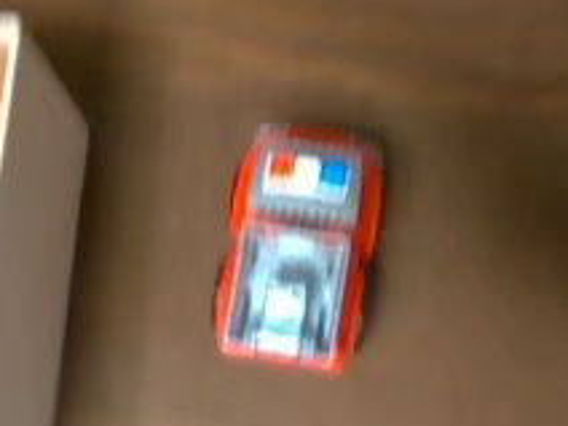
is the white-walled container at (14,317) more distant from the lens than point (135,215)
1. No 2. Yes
1
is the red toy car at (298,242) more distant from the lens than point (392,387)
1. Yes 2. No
2
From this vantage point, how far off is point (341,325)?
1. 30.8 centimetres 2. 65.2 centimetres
1
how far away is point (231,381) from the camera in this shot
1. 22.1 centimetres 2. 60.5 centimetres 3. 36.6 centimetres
3
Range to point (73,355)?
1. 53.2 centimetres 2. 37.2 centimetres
2
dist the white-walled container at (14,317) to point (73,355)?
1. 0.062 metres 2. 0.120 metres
1
